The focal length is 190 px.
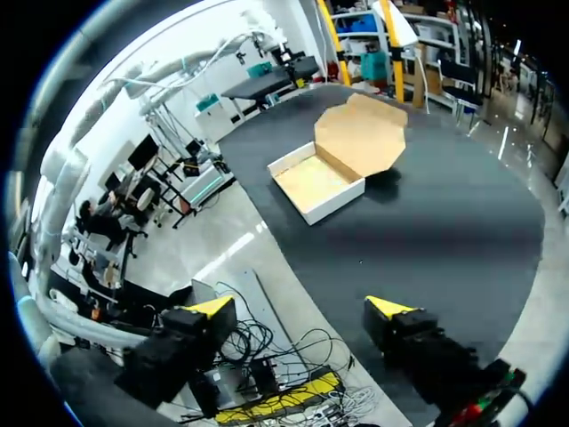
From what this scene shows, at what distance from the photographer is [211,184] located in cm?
168.1

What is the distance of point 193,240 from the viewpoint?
161.6 cm

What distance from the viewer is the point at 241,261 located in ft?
4.30

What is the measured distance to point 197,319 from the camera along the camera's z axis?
66 mm

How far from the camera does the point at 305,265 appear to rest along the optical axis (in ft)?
1.12

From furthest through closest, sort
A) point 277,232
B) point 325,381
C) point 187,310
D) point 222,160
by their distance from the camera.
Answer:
point 222,160 > point 325,381 > point 277,232 > point 187,310

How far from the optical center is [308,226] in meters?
0.38

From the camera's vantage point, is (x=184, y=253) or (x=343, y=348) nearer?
(x=343, y=348)

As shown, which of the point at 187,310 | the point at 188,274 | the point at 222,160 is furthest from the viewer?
the point at 222,160

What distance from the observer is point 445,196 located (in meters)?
0.31

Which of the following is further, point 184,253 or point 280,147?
point 184,253

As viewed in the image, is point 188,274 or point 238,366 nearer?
point 238,366

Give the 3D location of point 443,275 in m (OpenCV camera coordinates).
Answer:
(0.257, 0.083, 0.246)

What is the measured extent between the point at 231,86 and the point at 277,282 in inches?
120.32

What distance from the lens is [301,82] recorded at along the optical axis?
52.9cm

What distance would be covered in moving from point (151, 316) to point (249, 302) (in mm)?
778

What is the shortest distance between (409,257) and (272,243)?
1.09 metres

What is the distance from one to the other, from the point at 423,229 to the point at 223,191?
6.171 ft

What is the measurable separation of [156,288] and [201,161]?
1.44 m

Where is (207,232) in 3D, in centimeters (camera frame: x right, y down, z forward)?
(-83.7, 4.1, 159.7)

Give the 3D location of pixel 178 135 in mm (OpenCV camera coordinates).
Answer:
(-1286, -999, 1527)

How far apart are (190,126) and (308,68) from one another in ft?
7.26

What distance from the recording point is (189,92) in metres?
1.95
